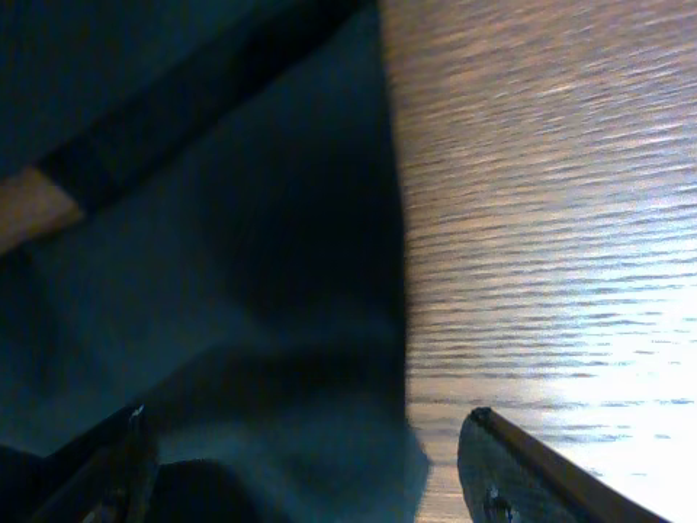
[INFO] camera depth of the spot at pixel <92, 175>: 11.8 cm
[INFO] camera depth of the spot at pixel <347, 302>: 11.8 cm
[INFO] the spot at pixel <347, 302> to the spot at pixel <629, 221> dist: 6.3 cm
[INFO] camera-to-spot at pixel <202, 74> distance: 10.4 cm
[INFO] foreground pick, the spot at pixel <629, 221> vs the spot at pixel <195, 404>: The spot at pixel <629, 221>
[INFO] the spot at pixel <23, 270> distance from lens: 13.3 cm
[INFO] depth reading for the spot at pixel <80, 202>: 12.2 cm
